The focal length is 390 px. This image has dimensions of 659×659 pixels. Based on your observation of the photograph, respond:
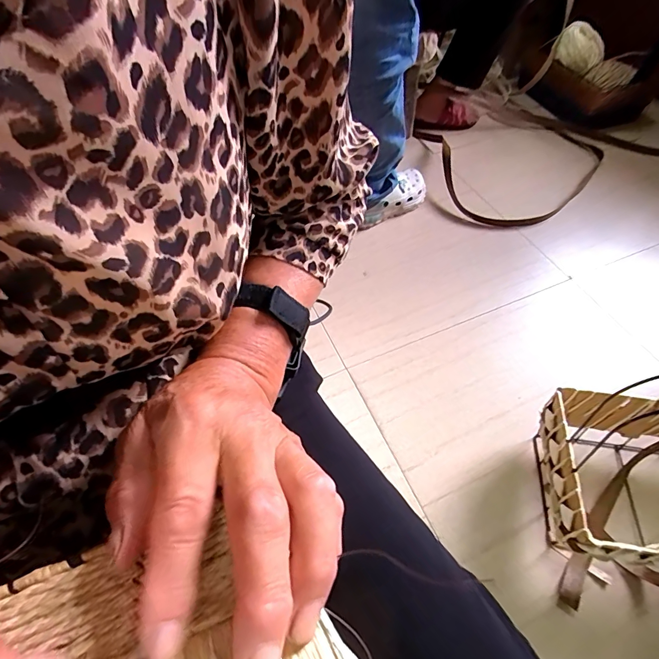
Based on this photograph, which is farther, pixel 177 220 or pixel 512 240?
pixel 512 240

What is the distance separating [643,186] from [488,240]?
1.649 ft

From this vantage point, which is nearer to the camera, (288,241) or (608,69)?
(288,241)

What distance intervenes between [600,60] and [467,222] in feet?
2.390

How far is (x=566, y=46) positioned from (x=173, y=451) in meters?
1.691

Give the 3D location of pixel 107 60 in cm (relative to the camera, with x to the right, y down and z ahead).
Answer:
(-6.7, -8.2, 11.9)

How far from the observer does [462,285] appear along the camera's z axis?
97.2 centimetres

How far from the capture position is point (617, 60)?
47.71 inches

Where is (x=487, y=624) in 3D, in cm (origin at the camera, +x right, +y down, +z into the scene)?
(10.5, 19.7, 26.2)

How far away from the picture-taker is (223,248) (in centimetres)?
19.9

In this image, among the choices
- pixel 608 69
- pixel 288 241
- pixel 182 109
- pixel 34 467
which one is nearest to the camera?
pixel 182 109

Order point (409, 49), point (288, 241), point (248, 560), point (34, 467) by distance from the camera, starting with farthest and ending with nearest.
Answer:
1. point (409, 49)
2. point (288, 241)
3. point (34, 467)
4. point (248, 560)

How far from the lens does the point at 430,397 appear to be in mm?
757

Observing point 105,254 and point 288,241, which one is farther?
point 288,241

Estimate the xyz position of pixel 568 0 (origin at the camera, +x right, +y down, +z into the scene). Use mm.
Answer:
(779, -1070, 1274)

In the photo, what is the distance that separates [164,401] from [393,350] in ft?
2.231

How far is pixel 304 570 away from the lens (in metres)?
0.142

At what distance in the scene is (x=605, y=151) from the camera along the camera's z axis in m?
1.196

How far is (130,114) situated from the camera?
13.5 cm

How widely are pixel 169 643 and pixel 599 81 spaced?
1684 mm

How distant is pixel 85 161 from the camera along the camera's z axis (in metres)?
0.133

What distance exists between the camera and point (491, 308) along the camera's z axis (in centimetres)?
92.0

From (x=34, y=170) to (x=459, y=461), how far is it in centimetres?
72.5
